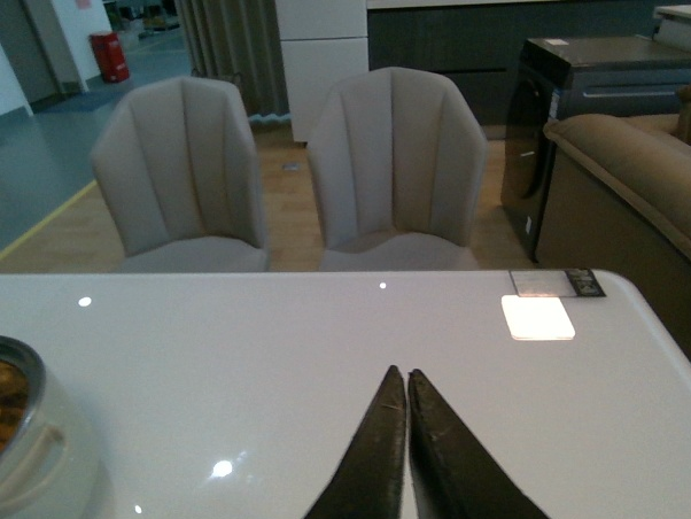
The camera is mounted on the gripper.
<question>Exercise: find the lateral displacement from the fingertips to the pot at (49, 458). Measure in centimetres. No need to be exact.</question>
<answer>That's 27 centimetres left.</answer>
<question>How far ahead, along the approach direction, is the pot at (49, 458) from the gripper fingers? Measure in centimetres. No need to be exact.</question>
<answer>Still 17 centimetres.</answer>
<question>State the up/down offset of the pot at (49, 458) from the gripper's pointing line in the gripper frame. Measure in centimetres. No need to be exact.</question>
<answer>Target offset 24 centimetres down.</answer>
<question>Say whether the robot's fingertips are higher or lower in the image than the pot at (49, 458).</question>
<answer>The robot's fingertips are higher in the image.</answer>
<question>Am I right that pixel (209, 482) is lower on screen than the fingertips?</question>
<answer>Yes.</answer>
